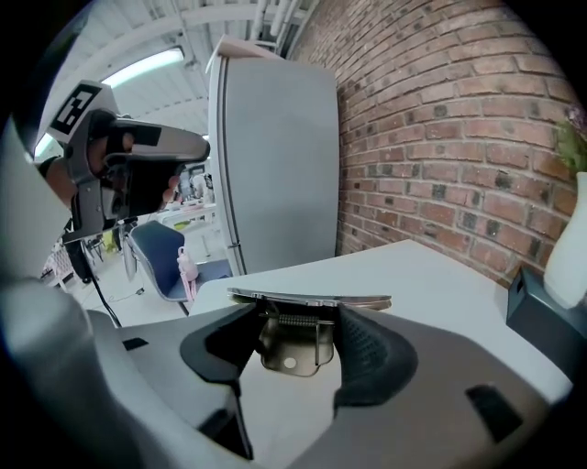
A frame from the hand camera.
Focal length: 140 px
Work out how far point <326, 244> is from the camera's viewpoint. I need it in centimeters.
75.5 cm.
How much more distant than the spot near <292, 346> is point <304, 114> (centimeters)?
39.4 cm.
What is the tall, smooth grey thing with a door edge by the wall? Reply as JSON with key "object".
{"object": "refrigerator or cabinet"}
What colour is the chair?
Dark blue
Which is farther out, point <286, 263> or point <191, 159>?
Point <286, 263>.
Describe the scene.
A gripper's black fingers hold a metal piece with a spring over a white table. Another hand-held gripper is raised on the left, with a chair and a pink bottle behind it. A tall grey appliance or cabinet stands beside a brick wall, and a white vase sits on a dark box at the right.
